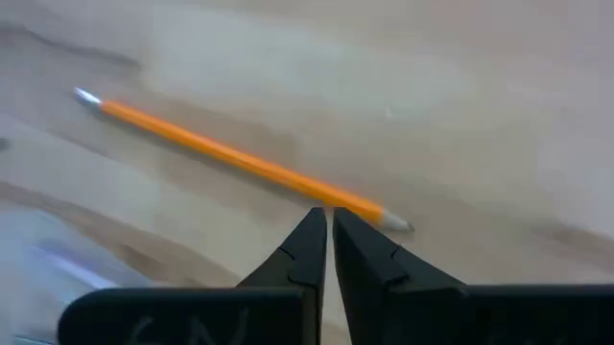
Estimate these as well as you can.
Q1. Need the closer of the point at x=131, y=120 and the point at x=568, y=239 to the camera.
A1. Closer: the point at x=568, y=239

Q2. I want to know how far the point at x=547, y=212 is from the point at x=250, y=98.
A2. Roughly 5.1 in in a straight line.

Q3. Is the separation between the point at x=319, y=189 and the camera under 3 in? Reply YES or NO.
A3. NO

Q4. Camera-to-point at x=547, y=212 range?
A4. Close to 4.4 in.

Q5. how far between the point at x=131, y=120 and the point at x=293, y=159
A5. Close to 3.8 in.

Q6. Give me the direct distance from the point at x=319, y=189 to the point at x=303, y=101.
A6. Roughly 1.6 in in a straight line.

Q7. What's the camera's distance to the point at x=293, y=159?
A7. It's roughly 5.6 in from the lens.

Q8. Estimate how far from the lens the point at x=303, y=101 is.
A8. The camera is 5.5 in from the point at x=303, y=101.

